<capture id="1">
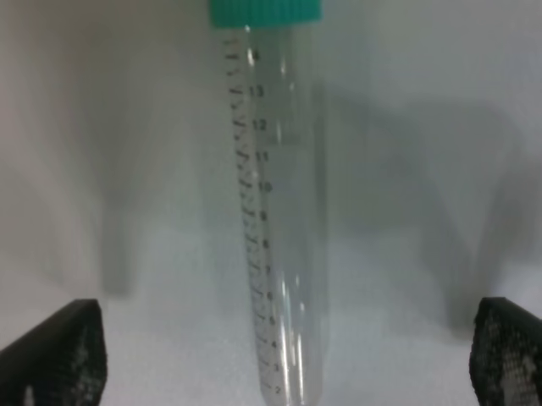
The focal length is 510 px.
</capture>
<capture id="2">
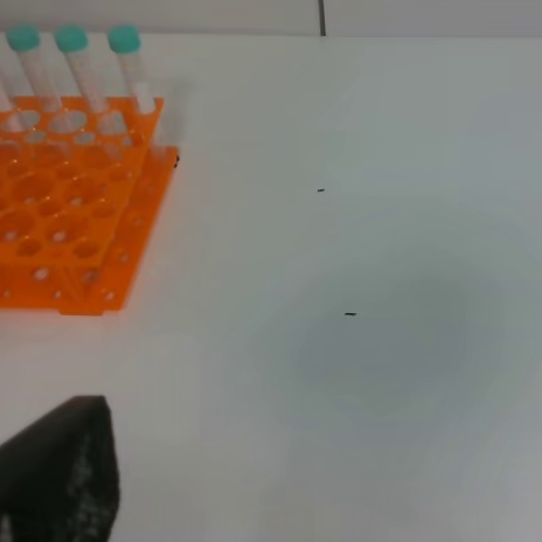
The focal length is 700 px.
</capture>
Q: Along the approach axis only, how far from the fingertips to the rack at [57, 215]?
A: around 34.6 cm
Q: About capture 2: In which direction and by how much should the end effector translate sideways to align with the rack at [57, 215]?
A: left by 20.1 cm
